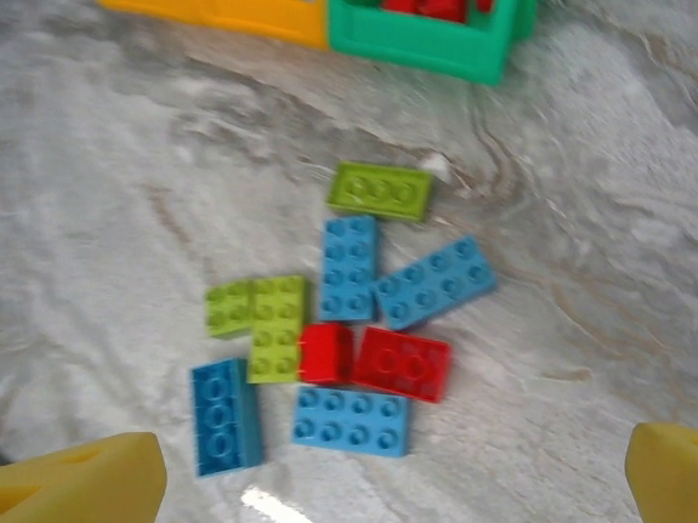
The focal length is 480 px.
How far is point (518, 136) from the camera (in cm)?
29.5
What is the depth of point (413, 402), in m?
0.268
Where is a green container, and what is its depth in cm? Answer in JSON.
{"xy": [470, 52], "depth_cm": 27.6}
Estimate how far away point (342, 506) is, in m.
0.263
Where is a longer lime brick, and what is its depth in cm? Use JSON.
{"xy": [373, 189], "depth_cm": 30.3}
